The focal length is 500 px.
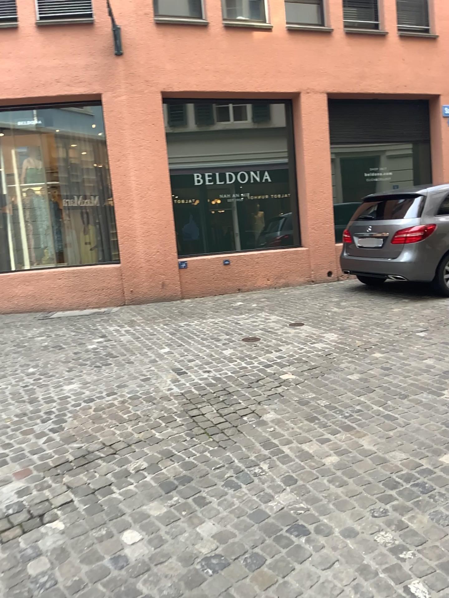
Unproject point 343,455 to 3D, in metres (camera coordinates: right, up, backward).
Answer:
(0.68, -0.93, -2.83)

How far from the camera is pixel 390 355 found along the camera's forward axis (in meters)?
4.39

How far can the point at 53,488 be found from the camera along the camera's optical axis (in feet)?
8.79

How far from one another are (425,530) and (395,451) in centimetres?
67

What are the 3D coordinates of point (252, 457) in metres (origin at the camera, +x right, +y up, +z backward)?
(0.17, -0.96, -2.89)

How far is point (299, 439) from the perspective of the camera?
10.1 ft

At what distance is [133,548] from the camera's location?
7.11ft

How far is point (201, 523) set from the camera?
91.2 inches

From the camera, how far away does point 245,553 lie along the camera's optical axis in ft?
6.90

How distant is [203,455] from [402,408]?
138 cm

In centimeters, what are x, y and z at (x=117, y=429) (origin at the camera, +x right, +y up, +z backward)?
(-71, -92, -333)

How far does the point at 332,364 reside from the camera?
4.33 meters

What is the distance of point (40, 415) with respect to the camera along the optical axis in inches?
141

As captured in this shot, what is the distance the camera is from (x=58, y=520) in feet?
7.87

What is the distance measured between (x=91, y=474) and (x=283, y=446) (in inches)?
44.3

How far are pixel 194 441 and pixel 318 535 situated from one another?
1115 millimetres
